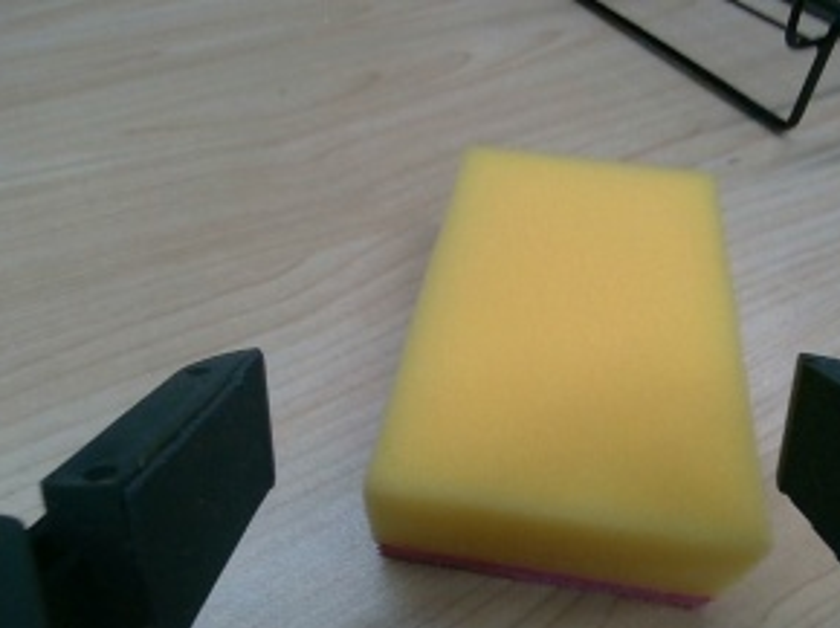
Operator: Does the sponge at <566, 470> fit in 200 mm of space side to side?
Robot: Yes
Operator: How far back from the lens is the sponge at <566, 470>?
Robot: ~4.4 in
